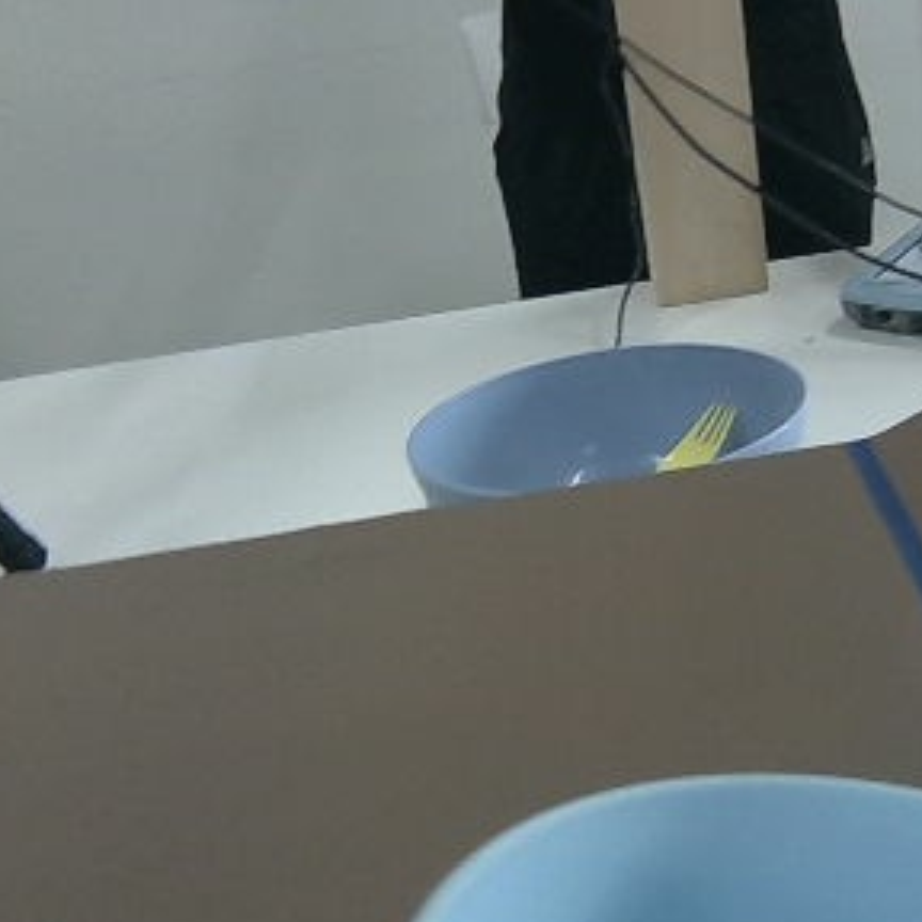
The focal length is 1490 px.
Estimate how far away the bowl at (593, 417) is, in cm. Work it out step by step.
Physical size ≈ 19.7 cm
Opposite edges: (406, 446), (802, 385)
Size in pixels = sqrt((802 - 406)^2 + (446 - 385)^2) = 401 px
Depth = focal length * physical size / size in pixels = 1490 * 19.7 / 401 = 73.2 cm
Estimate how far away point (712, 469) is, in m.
0.63
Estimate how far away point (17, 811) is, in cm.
45.3
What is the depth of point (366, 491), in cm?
93.5
